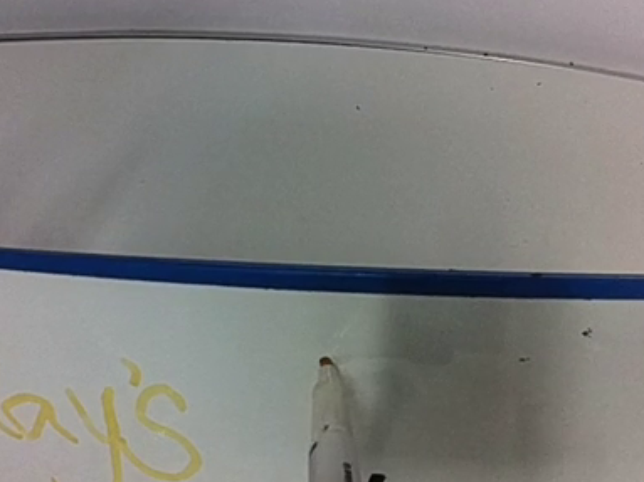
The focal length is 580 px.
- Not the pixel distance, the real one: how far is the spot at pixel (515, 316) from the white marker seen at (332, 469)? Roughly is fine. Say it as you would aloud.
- seven centimetres
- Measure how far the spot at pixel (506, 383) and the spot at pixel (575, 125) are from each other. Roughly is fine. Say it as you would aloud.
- thirty-seven centimetres
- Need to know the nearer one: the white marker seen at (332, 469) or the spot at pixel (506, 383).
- the white marker seen at (332, 469)
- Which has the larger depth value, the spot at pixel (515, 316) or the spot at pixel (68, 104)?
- the spot at pixel (68, 104)
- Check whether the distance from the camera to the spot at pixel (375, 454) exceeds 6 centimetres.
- yes
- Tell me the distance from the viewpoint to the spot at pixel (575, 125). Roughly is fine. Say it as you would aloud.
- forty-five centimetres
